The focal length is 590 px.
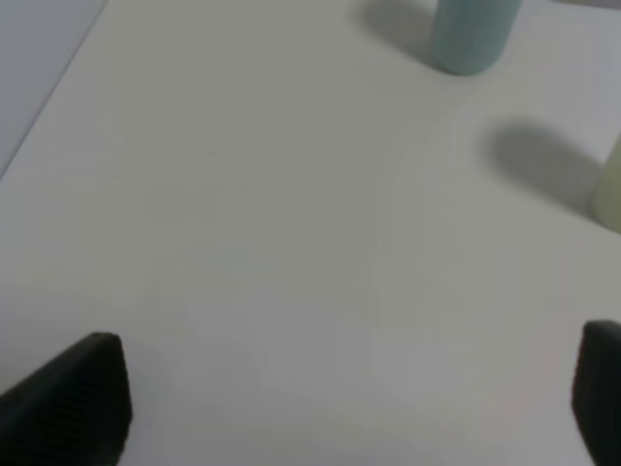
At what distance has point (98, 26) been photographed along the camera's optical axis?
51.4 cm

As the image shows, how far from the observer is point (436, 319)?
335 millimetres

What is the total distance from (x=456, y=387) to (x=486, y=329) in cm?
4.1

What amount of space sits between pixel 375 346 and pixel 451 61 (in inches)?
9.84

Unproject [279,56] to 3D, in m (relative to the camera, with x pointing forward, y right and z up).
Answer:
(0.490, -0.024, 0.143)

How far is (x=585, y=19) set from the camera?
20.57 inches

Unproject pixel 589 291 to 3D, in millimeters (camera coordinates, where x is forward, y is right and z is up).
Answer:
(349, 164, -36)

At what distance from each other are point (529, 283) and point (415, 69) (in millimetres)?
212

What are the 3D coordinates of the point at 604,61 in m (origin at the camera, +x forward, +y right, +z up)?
(0.486, 0.241, 0.137)

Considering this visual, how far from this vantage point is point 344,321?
0.334 m

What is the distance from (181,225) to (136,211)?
0.033m

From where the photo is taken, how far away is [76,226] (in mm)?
374

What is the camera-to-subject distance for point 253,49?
19.55 inches

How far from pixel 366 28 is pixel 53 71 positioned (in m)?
0.259

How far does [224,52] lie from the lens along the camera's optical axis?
492 millimetres

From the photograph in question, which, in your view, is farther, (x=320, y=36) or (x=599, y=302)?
(x=320, y=36)

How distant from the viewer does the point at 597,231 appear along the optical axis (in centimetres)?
37.6

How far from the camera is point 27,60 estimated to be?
435mm

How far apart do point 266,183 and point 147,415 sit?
0.170 meters

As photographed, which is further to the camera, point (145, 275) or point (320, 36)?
point (320, 36)
